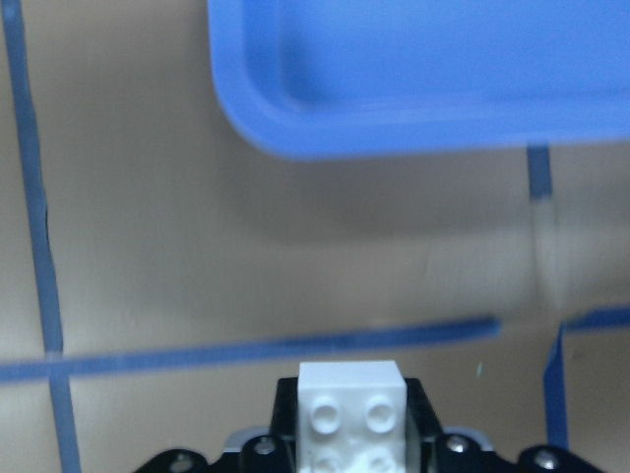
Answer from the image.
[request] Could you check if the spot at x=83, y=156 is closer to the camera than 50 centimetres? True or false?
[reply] true
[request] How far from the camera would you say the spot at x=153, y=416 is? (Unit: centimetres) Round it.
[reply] 23 centimetres
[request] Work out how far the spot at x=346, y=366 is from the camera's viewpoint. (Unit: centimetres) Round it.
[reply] 14 centimetres
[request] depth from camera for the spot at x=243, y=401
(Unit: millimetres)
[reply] 225 millimetres
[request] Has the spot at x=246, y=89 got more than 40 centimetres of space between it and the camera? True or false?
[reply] false
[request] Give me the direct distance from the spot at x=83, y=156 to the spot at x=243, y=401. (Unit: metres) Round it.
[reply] 0.14 metres
